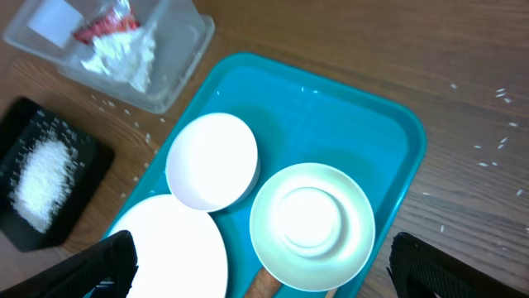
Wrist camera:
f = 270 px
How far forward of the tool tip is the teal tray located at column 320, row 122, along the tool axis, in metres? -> Looks like 0.251 metres.
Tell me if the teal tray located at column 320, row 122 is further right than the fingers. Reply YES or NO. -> YES
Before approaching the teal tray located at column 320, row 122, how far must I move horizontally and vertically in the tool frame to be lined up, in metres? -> Shift 0.072 metres right and 0.041 metres down.
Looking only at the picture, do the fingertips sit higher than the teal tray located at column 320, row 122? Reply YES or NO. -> NO.
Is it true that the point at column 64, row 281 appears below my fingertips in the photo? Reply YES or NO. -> YES.
